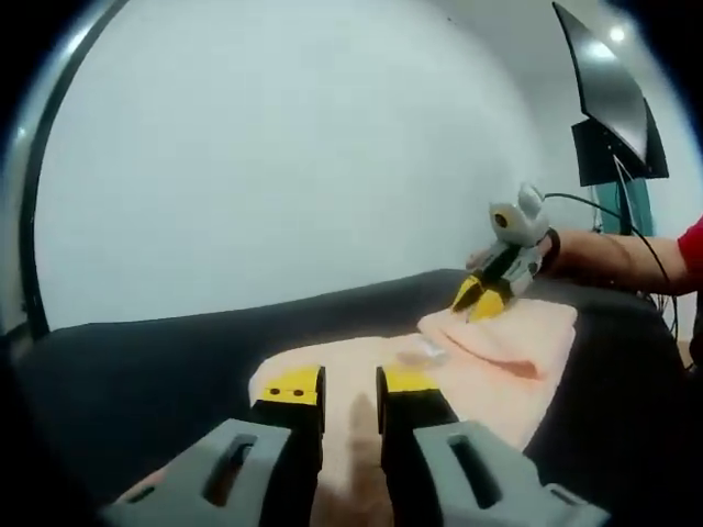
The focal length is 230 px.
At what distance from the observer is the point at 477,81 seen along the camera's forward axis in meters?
0.656

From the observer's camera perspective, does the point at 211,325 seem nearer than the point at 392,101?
Yes

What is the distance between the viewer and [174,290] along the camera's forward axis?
0.343 metres

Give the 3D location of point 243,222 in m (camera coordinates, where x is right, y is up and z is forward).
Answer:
(-0.225, 0.079, 0.414)

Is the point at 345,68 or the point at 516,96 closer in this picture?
the point at 345,68

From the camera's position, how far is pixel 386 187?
58.0 cm

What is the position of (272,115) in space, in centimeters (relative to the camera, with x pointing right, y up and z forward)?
(-18.5, 32.0, 40.9)

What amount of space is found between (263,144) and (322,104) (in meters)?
0.182

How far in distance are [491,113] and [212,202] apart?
1052 millimetres

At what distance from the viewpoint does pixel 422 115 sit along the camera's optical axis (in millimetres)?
597

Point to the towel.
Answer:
[494, 373]

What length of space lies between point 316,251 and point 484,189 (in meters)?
0.693

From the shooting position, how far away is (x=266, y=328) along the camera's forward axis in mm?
323

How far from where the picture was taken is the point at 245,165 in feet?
1.309

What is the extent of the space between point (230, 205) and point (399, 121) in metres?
0.499

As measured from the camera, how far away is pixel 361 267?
57.5 centimetres

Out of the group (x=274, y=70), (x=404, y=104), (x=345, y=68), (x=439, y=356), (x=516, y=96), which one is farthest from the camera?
(x=516, y=96)

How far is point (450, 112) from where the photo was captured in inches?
25.09
